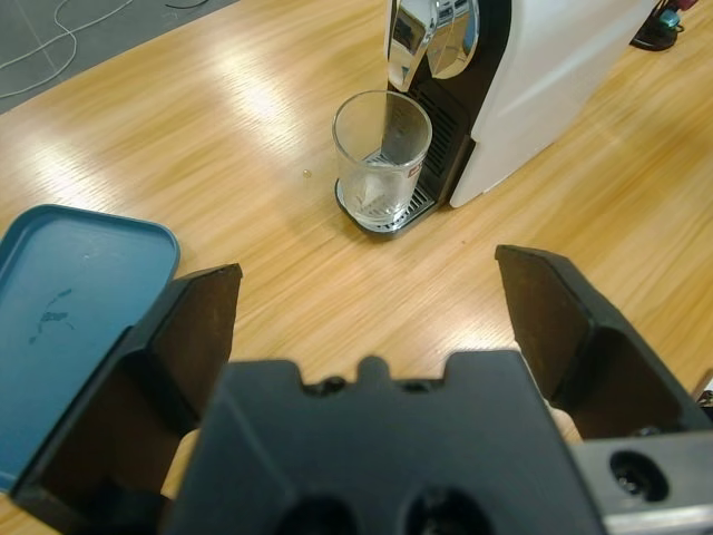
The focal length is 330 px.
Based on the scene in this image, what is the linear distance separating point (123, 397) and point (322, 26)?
51.1 centimetres

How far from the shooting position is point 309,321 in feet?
0.989

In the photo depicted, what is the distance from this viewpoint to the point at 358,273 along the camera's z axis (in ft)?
1.046

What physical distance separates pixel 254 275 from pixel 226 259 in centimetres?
3.3

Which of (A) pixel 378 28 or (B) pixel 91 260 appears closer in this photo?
(B) pixel 91 260

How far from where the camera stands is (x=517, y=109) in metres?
0.238

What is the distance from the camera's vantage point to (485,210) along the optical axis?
0.348 meters

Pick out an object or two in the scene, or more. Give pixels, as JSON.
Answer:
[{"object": "glass", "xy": [382, 156]}]

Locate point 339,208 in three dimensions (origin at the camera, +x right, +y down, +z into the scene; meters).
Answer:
(-0.026, -0.082, 0.340)

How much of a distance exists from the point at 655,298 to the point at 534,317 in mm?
329

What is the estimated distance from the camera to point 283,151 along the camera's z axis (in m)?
0.361

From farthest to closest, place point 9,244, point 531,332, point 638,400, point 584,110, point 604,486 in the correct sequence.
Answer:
point 584,110, point 9,244, point 531,332, point 638,400, point 604,486

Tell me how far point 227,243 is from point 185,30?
31.1 cm

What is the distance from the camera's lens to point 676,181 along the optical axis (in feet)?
1.217

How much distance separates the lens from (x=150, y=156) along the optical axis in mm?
350

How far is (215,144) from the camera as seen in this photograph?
359mm

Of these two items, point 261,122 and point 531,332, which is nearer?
point 531,332

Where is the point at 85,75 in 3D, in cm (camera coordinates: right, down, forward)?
(-33.2, -25.5, 38.2)
